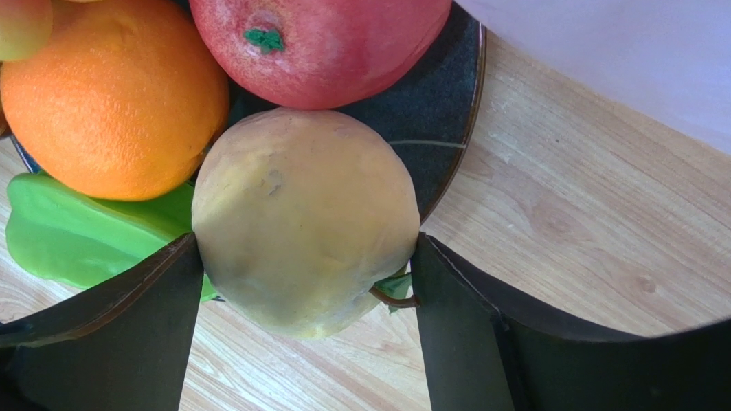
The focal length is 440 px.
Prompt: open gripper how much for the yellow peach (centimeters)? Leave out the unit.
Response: 6.5

